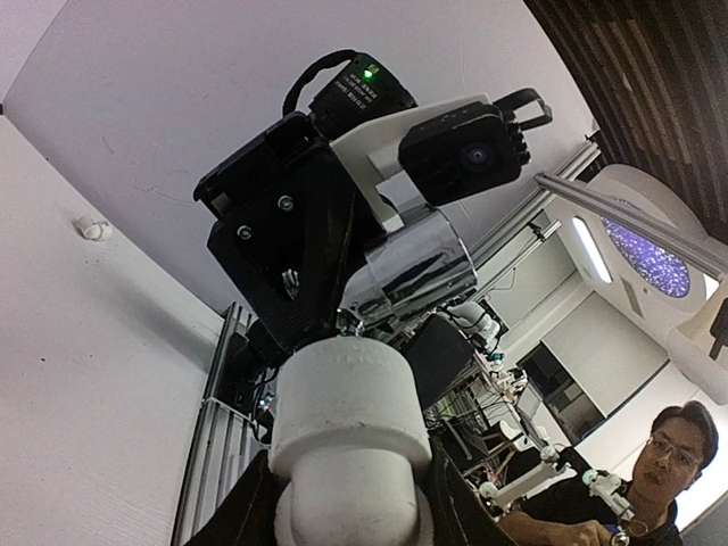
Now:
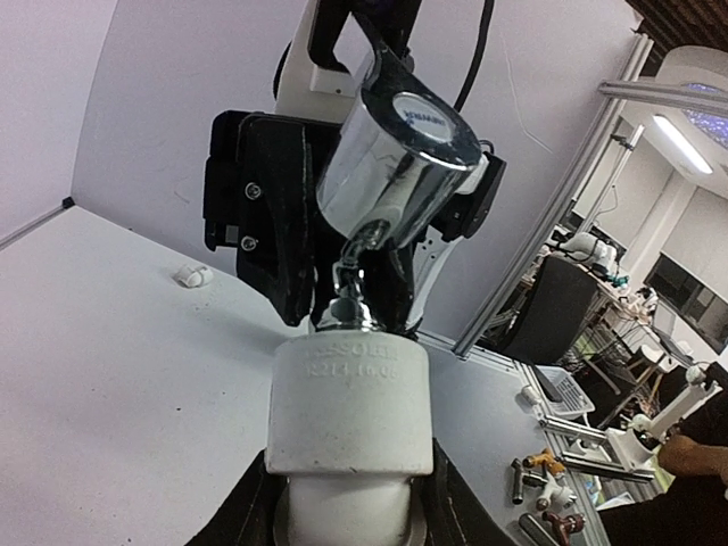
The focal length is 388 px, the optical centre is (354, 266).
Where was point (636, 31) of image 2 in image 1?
[588, 138]
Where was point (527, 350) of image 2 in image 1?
hidden
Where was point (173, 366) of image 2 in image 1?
[48, 313]
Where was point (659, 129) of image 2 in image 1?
[574, 229]
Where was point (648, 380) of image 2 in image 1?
[500, 454]
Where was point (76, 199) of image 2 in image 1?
[6, 110]
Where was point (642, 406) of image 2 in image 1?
[489, 476]
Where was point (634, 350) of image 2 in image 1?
[491, 424]
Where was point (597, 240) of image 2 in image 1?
[485, 313]
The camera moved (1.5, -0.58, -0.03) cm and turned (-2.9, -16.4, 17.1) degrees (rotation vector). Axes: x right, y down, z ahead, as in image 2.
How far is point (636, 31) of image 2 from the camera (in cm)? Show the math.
Match in image 1: (588, 138)
Lens distortion: too large to triangulate
Estimated depth ≈ 58.9 cm
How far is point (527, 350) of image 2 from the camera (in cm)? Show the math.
Match in image 1: hidden, so can't triangulate
Estimated depth ≈ 144.0 cm
